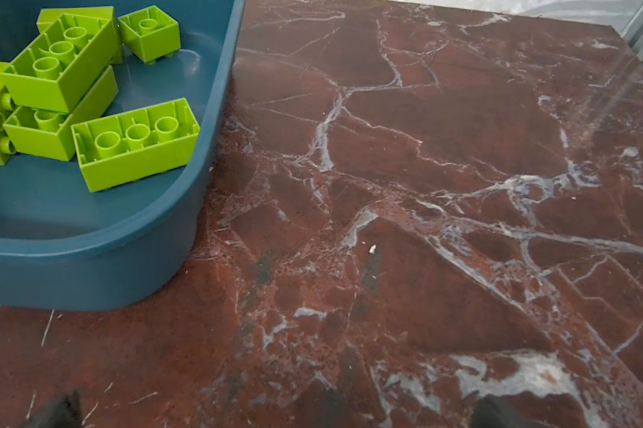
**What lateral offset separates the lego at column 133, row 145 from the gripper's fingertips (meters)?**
0.071 metres left.

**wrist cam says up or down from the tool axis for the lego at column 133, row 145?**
Up.

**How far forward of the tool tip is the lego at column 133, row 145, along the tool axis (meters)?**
0.140 metres.

